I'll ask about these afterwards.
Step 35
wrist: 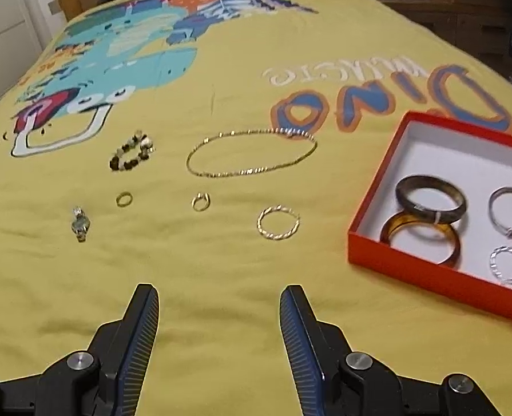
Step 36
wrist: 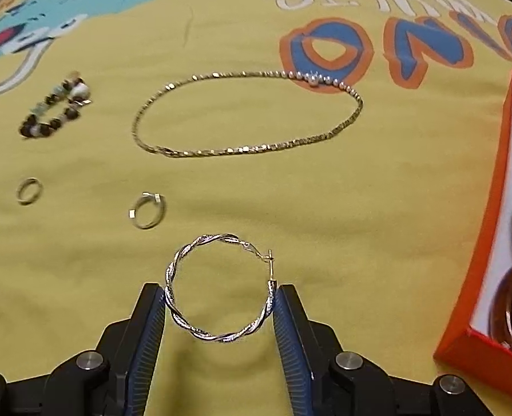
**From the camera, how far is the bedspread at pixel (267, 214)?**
17.6 cm

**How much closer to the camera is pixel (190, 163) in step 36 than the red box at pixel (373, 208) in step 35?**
11.0 cm

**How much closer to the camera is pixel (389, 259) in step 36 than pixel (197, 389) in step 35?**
6.6 cm

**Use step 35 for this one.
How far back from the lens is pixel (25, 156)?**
54.6 cm

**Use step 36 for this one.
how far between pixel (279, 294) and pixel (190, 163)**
11.4 cm

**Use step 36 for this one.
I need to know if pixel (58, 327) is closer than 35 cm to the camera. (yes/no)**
Yes

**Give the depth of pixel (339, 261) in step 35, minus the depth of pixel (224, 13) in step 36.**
-5.0 cm

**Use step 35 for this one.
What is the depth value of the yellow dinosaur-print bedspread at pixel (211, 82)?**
59.9 cm

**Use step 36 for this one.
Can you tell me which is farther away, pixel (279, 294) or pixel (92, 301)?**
Pixel (92, 301)

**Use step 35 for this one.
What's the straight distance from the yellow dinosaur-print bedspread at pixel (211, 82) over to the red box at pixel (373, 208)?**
40.7 cm

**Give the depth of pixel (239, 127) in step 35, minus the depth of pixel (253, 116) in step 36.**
24.2 cm

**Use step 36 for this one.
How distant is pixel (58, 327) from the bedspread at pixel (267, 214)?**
11.9 cm

